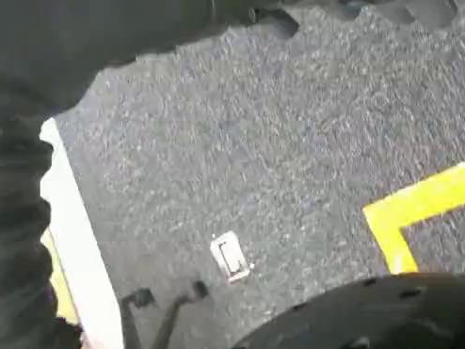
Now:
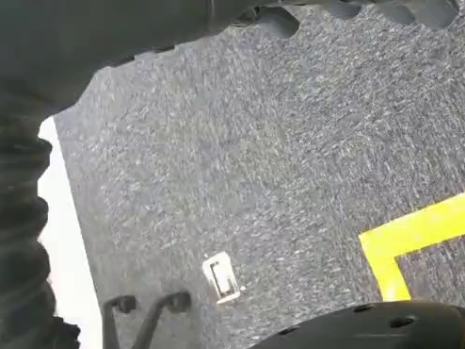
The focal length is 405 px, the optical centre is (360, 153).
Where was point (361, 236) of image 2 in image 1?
[365, 209]
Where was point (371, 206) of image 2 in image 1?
[373, 179]
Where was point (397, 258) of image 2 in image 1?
[402, 229]
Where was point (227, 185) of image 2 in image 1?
[229, 166]
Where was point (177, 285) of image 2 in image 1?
[187, 266]
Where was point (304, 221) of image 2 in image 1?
[308, 197]
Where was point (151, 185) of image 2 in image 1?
[153, 170]
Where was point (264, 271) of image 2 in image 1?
[272, 248]
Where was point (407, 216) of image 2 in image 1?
[409, 187]
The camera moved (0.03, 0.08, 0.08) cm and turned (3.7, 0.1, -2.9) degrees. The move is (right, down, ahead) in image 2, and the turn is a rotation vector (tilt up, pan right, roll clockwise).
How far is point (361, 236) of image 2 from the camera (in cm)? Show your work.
Same point in image 1: (365, 209)
Lens distortion: small
Without the rotation = (365, 209) rotated by (-3.7, -0.1, 2.9) degrees = (361, 236)
Disparity in x = 361 − 361 = 0 px, too small to triangulate
Depth by eye ≈ 57.8 cm
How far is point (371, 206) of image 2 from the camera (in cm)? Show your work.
Same point in image 1: (373, 179)
Lens distortion: small
Without the rotation = (373, 179) rotated by (-3.7, -0.1, 2.9) degrees = (370, 206)
Disparity in x = 370 − 371 = -1 px, too small to triangulate
Depth by eye ≈ 56.5 cm
